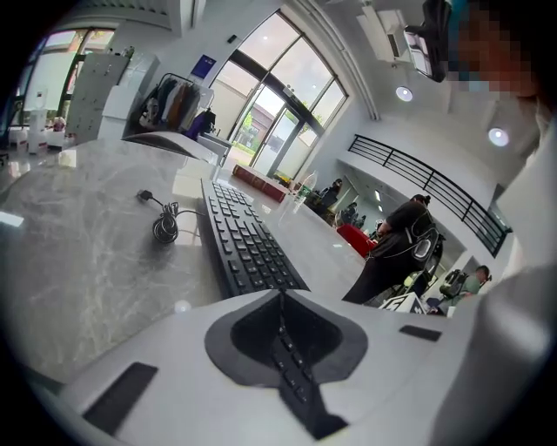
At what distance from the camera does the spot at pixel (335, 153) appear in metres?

Roughly 4.42 meters from the viewpoint.

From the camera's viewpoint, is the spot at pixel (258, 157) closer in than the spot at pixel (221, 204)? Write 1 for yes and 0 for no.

0

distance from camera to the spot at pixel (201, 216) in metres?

Estimated at 0.23 meters.

